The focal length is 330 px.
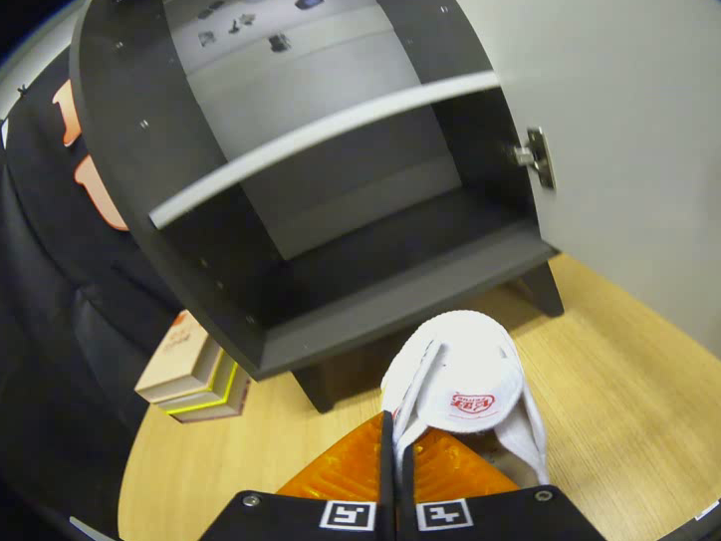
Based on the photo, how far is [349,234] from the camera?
0.49 meters

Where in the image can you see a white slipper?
(464, 387)

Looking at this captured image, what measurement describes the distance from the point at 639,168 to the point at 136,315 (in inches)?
41.48

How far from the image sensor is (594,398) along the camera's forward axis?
8.73 inches

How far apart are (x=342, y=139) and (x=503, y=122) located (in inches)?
10.07

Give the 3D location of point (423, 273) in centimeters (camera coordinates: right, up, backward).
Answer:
(6.2, -0.3, -31.5)

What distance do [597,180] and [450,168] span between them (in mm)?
329

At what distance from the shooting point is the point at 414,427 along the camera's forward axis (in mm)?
114

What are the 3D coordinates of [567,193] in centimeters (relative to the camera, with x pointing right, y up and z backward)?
(15.8, 7.1, -21.0)

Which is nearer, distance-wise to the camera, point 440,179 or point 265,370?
point 265,370

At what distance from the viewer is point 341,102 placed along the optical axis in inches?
17.65

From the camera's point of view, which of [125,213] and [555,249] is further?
[555,249]

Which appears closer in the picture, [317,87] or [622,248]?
[622,248]

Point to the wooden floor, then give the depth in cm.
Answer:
(629, 417), 18.4 cm

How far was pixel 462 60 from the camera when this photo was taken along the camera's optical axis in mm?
273

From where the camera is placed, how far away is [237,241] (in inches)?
14.83

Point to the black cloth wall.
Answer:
(41, 309)

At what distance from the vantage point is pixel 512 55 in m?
0.17

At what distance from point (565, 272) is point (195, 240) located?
44.2 cm

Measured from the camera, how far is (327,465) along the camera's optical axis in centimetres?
9.2
